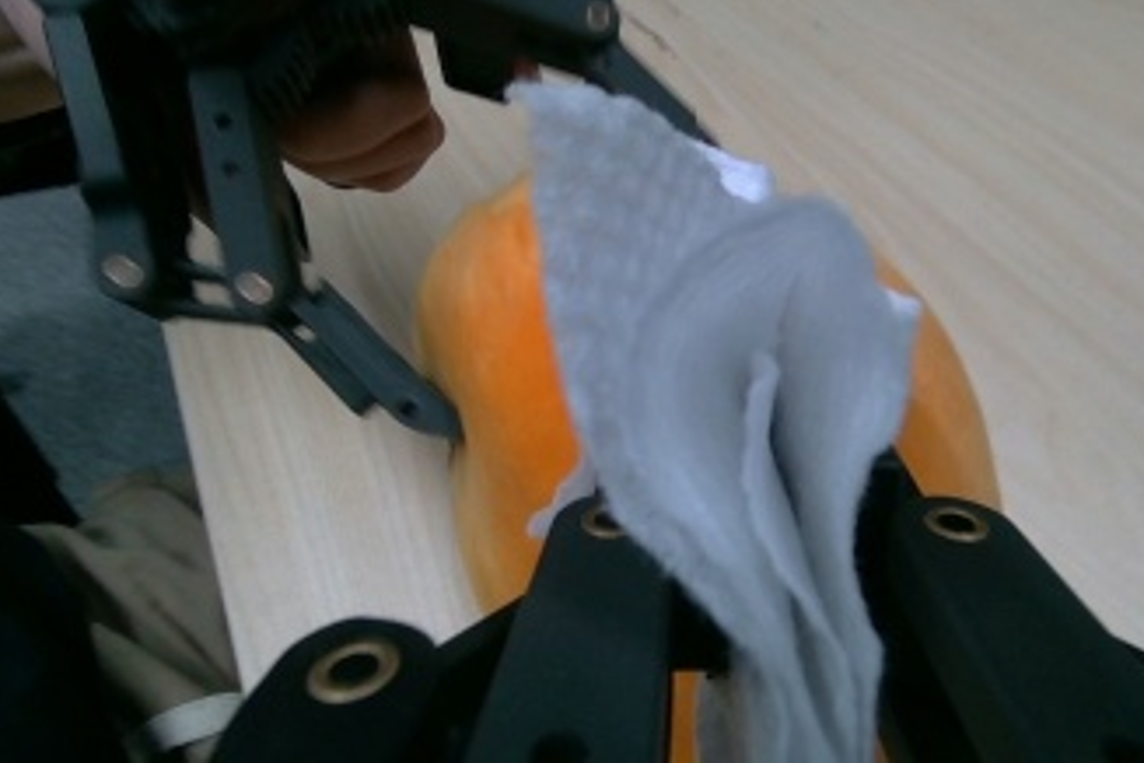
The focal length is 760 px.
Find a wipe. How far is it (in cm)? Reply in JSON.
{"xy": [732, 334], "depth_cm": 7.7}
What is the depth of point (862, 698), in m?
0.07
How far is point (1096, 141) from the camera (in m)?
0.34
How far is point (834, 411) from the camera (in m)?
0.07
